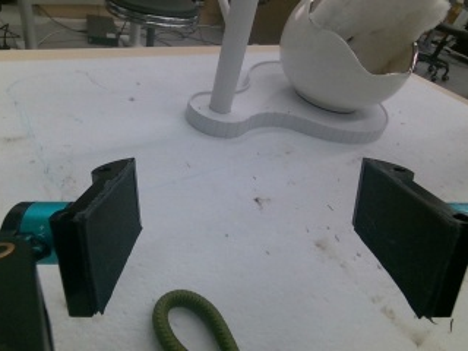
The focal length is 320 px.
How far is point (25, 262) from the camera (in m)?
0.060
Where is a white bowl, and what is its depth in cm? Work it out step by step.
Location: (329, 78)
Edge pixels: (281, 40), (398, 88)
Span in pixels = sqrt((398 - 281)^2 + (88 - 40)^2) = 126 px
Physical span ≈ 12.4 cm
Distance = focal length * physical span / span in pixels = 320 * 12.4 / 126 = 31.5 cm
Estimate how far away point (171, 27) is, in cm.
102.8
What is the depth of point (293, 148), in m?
0.289
